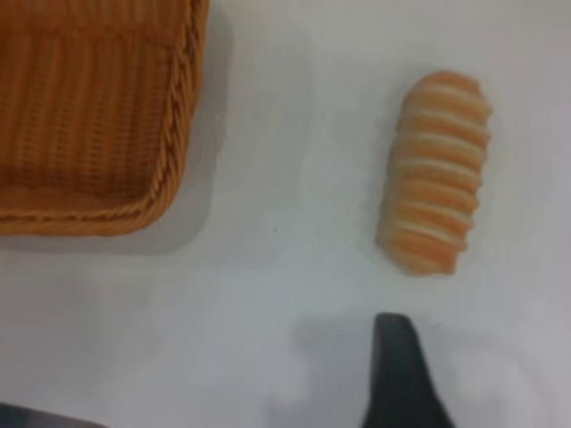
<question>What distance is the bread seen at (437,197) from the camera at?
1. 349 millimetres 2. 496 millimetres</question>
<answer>1.</answer>
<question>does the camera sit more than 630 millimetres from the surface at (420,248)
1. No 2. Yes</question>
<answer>1.</answer>
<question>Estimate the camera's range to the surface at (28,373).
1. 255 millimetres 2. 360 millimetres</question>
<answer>2.</answer>
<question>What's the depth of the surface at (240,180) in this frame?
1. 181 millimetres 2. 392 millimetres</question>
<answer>2.</answer>
